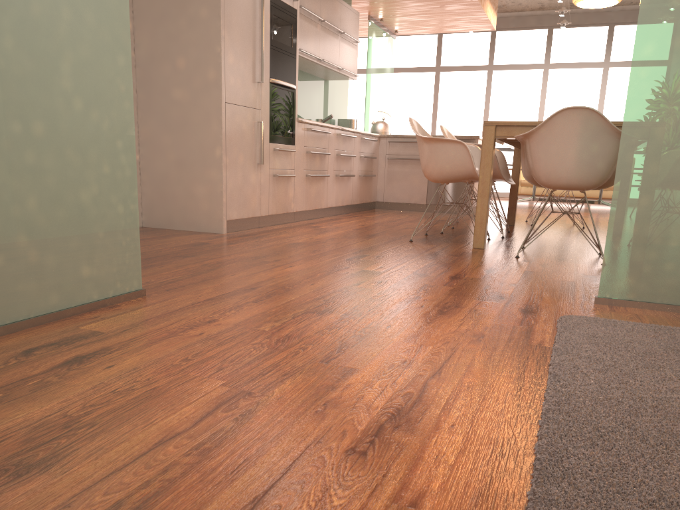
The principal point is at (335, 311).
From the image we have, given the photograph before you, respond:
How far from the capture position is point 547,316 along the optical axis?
211 cm

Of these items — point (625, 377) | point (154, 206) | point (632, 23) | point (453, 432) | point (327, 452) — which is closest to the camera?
point (327, 452)

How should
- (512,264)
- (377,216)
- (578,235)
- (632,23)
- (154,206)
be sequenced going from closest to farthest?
(512,264) < (154,206) < (578,235) < (377,216) < (632,23)

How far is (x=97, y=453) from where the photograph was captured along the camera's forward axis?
102 centimetres

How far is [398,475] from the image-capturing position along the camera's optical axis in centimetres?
98

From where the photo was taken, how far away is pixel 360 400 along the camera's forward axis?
1.29 m

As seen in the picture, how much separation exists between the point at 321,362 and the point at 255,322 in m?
0.44

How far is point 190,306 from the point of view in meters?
2.07

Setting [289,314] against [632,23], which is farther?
[632,23]

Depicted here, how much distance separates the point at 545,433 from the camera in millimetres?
1115

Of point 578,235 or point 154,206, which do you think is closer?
point 154,206

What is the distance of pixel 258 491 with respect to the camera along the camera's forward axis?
0.92m

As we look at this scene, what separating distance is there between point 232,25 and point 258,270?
216 centimetres

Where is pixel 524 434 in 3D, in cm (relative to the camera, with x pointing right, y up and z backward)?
(37, -24, -115)

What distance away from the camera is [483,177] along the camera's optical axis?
3791 millimetres

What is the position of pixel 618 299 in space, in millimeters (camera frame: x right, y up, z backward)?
(1118, 51, -2318)

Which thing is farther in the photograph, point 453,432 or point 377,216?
point 377,216

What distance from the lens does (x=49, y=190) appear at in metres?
1.76

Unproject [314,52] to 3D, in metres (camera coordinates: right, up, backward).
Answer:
(-0.21, 2.64, -5.95)

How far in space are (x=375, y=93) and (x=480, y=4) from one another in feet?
6.51

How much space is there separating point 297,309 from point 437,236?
2714 mm

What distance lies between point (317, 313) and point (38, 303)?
2.87ft

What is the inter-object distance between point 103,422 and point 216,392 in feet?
0.84
